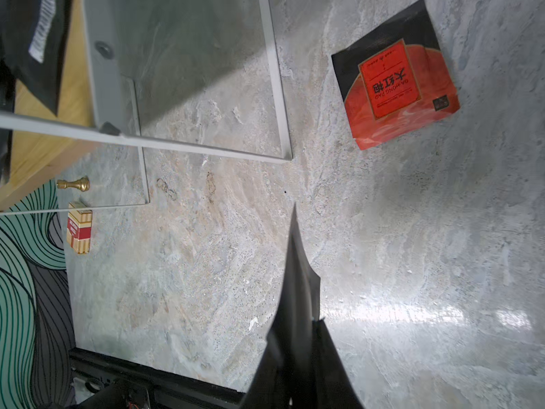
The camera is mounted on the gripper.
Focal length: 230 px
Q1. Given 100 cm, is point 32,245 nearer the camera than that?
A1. yes

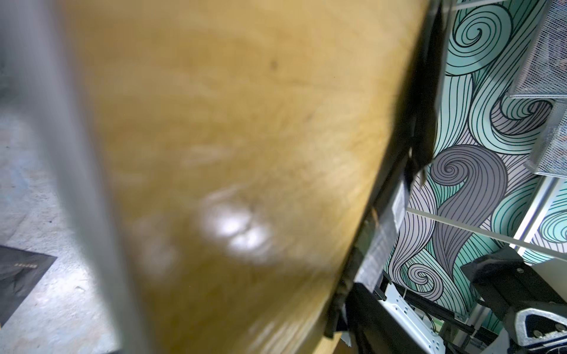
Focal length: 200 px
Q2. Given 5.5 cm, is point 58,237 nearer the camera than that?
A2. no

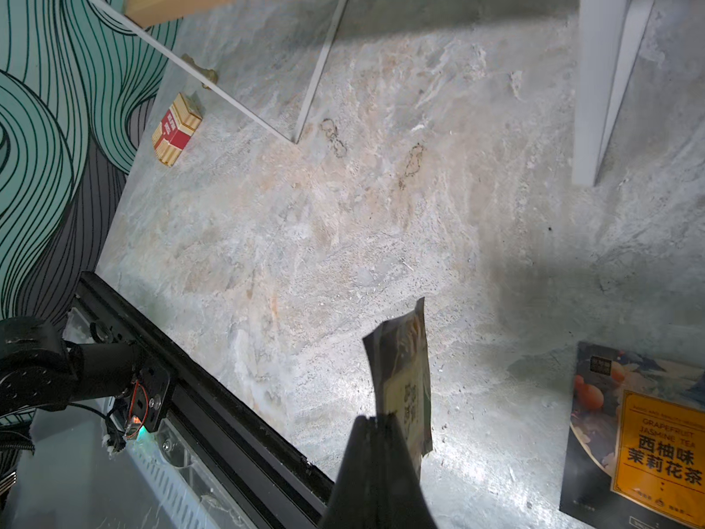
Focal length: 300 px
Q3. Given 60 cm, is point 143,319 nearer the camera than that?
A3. yes

